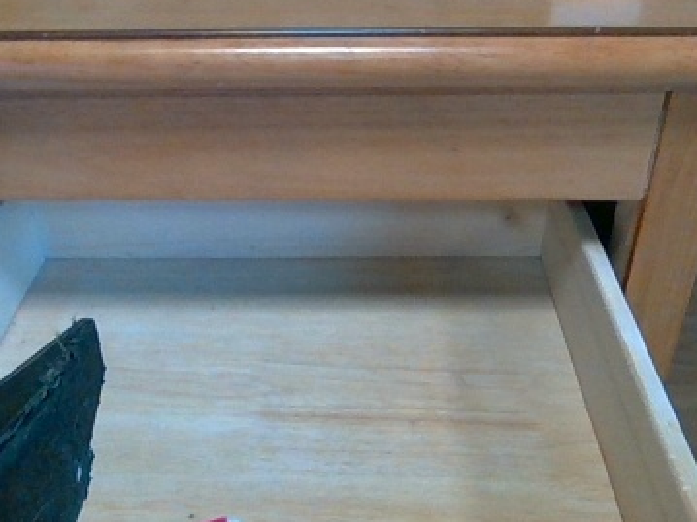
TCP move to the open honey-coloured wooden drawer near (595, 352) (L/R, U/D, F/B) (centimeters; count left and down and forward as positive) ... [-12.0, 20.9, 21.8]
